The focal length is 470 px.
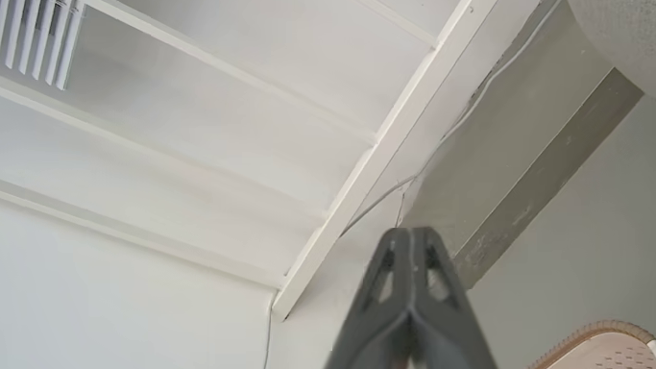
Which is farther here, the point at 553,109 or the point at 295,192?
the point at 295,192

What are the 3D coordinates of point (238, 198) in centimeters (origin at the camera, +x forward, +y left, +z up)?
(105.1, 18.6, -3.2)

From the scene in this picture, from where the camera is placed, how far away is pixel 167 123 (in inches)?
40.44

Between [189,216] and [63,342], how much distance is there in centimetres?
31.5

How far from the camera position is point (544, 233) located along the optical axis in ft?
2.29

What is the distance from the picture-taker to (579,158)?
672mm

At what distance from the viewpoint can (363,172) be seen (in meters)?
0.85

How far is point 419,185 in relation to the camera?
102.9 centimetres

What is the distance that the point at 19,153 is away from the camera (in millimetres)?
935

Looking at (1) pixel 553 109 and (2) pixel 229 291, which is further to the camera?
(2) pixel 229 291

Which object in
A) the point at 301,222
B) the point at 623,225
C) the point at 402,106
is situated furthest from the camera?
the point at 301,222

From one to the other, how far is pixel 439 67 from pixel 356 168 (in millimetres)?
239

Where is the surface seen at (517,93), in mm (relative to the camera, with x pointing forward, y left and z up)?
(804, -337, 161)

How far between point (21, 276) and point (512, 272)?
864mm

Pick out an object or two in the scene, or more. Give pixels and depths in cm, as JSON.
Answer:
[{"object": "basket", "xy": [595, 364], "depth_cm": 41.7}]

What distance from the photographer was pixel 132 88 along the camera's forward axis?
1014 millimetres

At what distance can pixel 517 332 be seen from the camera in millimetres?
668

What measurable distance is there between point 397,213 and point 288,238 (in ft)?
0.86
